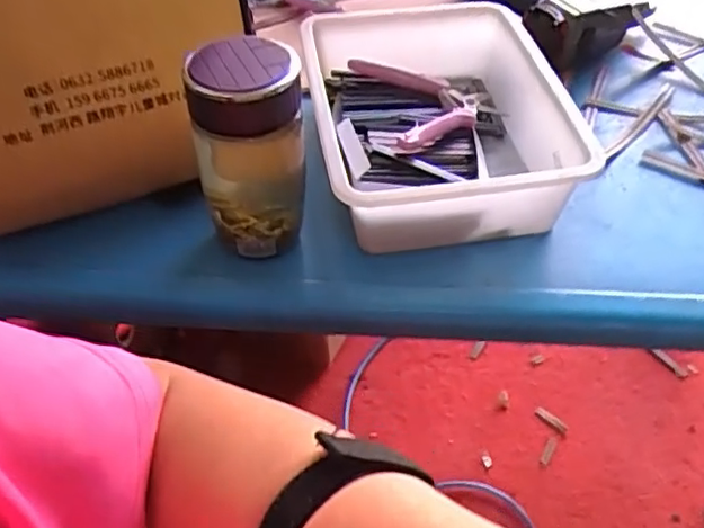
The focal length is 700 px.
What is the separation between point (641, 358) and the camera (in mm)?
1029

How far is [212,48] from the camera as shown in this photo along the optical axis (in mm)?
458

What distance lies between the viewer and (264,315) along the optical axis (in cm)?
52.0

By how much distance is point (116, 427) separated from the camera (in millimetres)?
273

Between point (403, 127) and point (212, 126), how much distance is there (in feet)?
0.675

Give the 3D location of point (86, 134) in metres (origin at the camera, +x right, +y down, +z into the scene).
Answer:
(-0.196, -0.095, 0.521)

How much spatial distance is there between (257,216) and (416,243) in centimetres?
12.4

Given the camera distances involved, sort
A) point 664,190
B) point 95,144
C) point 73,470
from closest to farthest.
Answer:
point 73,470, point 95,144, point 664,190

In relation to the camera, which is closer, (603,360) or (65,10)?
(65,10)

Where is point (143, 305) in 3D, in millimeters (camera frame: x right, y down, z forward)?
(-157, 31, 531)

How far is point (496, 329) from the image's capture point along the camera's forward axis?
0.523 metres

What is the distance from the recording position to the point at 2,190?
0.516m

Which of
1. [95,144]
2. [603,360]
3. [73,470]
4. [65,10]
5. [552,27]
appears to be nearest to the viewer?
[73,470]

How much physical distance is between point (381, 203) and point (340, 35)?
0.710 ft

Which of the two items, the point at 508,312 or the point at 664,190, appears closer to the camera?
the point at 508,312

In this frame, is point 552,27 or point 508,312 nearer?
point 508,312

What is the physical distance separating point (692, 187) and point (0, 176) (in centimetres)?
55.5

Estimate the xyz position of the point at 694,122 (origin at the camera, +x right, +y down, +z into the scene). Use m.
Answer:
(0.324, -0.134, 0.662)

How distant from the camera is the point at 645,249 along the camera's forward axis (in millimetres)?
550

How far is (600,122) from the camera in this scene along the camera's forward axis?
674mm

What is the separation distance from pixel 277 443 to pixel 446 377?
78.4 centimetres

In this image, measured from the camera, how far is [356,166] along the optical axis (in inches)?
20.82

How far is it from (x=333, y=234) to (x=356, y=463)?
32.0 cm
